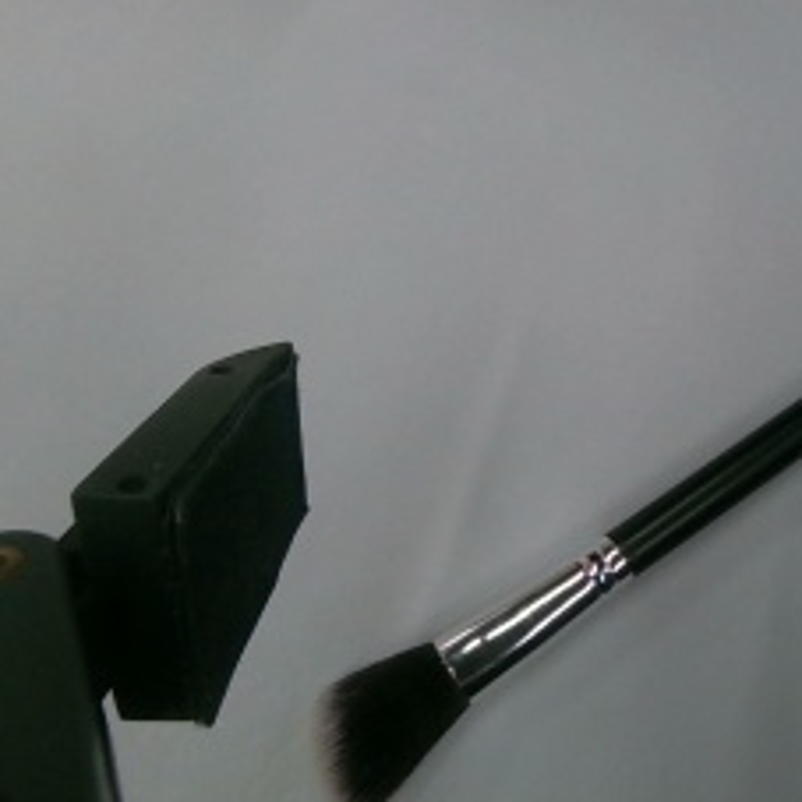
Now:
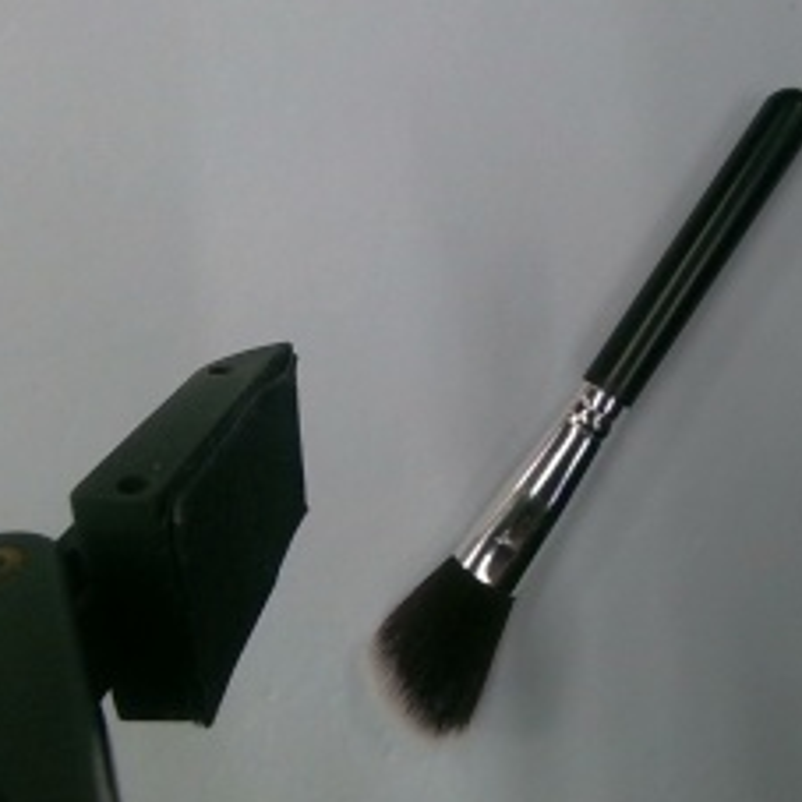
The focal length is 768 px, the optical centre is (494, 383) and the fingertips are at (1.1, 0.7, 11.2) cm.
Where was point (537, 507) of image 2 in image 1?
[524, 630]
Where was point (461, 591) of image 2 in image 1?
[427, 674]
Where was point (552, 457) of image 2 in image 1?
[552, 590]
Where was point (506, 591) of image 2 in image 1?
[467, 695]
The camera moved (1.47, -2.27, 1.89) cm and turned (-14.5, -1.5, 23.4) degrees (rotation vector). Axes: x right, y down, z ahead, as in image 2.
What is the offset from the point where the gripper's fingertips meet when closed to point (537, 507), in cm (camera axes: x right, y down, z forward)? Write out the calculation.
Match in image 1: (524, 630)
Lens distortion: small
Without the rotation = (524, 630) rotated by (14.5, 1.5, -23.4) degrees = (596, 399)
Shift in y = 399 - 507 = -108 px
Pixels from centre = 399 - 383 = 16 px
Depth = (focal length * move down - pixels from centre * move ahead) / shift = (768 * (-2.27) - 16 * 1.89) / (-108) = (-1743.36 - 30.24) / (-108) = -1773.6 / (-108) = 16.4 cm
Right of the camera = (x - centre x) * depth / focal length = (537 - 494) * 16.4 / 768 = 0.9 cm
Down from the camera = (y - centre y) * depth / focal length = (507 - 383) * 16.4 / 768 = 2.6 cm
Offset = (right, down, depth) - fingertips = (0.9, 2.6, 16.4) - (1.1, 0.7, 11.2) = (-0.2, 1.9, 5.2) cm
Would the fingertips close on that exact spot? no
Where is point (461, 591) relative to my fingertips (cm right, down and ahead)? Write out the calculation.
Match in image 1: (427, 674)
Lens distortion: small
Without the rotation = (427, 674) rotated by (14.5, 1.5, -23.4) degrees = (526, 470)
Shift in y = 470 - 591 = -121 px
Pixels from centre = 470 - 383 = 87 px
Depth = (focal length * move down - pixels from centre * move ahead) / shift = (768 * (-2.27) - 87 * 1.89) / (-121) = (-1743.36 - 164.43) / (-121) = -1907.79 / (-121) = 15.8 cm
Right of the camera = (x - centre x) * depth / focal length = (461 - 494) * 15.8 / 768 = -0.7 cm
Down from the camera = (y - centre y) * depth / focal length = (591 - 383) * 15.8 / 768 = 4.3 cm
Offset = (right, down, depth) - fingertips = (-0.7, 4.3, 15.8) - (1.1, 0.7, 11.2) = (-1.8, 3.6, 4.6) cm
Would the fingertips close on that exact spot? no
